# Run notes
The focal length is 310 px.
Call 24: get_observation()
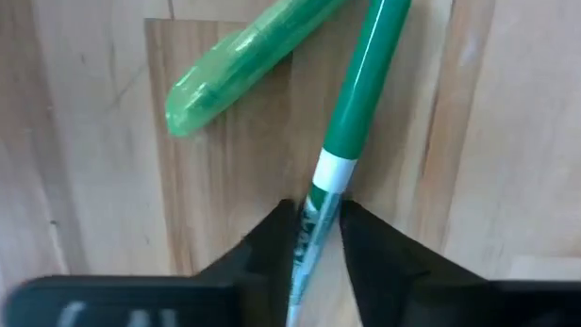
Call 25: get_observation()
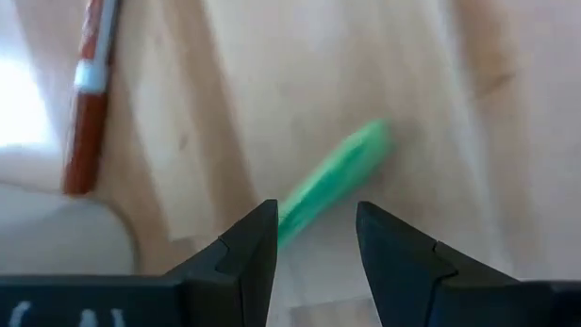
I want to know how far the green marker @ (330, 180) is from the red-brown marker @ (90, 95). Looks like 10.7 centimetres.
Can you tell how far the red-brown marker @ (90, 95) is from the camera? The depth is 13.0 centimetres.
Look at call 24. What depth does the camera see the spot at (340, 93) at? 7.8 centimetres or so.
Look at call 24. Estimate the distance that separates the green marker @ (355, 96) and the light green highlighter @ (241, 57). That's roughly 3.0 centimetres.
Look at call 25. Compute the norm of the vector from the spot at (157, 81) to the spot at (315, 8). Just about 7.3 centimetres.
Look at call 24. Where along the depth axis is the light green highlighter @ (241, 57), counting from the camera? Estimated at 7.6 centimetres.
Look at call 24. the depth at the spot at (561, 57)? Around 7.7 centimetres.
